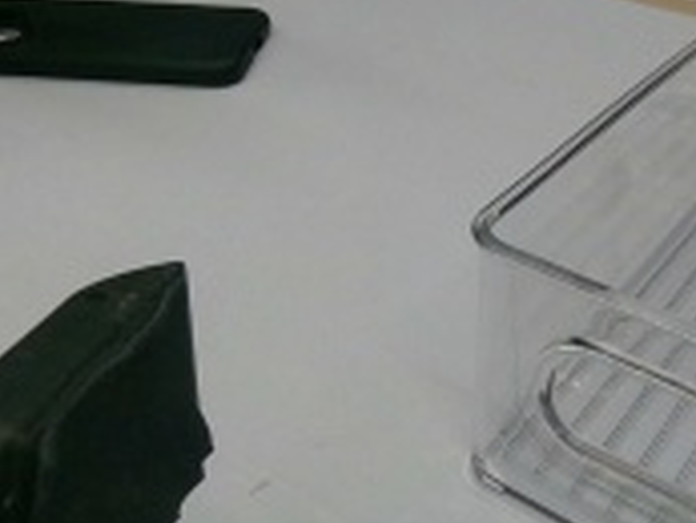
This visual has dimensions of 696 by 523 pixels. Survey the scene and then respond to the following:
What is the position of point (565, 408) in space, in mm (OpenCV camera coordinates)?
(58, 40, 230)

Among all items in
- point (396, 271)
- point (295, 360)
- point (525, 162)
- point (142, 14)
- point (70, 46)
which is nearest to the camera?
point (295, 360)

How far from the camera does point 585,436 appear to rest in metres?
0.221

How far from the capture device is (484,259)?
0.577ft

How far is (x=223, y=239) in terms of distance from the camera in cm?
30.7

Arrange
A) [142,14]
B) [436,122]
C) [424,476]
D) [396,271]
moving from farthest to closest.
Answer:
[142,14] > [436,122] > [396,271] > [424,476]

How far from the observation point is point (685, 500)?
17.3 cm

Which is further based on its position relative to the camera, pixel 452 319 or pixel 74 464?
pixel 452 319

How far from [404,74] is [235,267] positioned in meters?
0.161

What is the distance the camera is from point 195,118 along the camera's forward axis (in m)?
0.379

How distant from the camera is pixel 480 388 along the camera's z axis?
198 mm

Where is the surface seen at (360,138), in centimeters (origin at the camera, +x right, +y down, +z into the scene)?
(0.6, -5.1, 36.3)

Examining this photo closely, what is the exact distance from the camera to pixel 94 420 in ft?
0.245

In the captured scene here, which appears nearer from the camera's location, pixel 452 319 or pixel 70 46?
pixel 452 319

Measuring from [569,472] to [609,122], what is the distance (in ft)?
0.282

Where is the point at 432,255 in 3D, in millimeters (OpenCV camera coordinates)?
(29, -2, 295)

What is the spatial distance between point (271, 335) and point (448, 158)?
0.398 feet

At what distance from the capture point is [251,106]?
1.270ft

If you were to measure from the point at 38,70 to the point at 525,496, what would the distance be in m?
0.308

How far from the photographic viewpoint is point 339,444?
22.9 cm

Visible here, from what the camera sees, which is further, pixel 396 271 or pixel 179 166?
pixel 179 166

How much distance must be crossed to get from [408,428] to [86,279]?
0.121 m
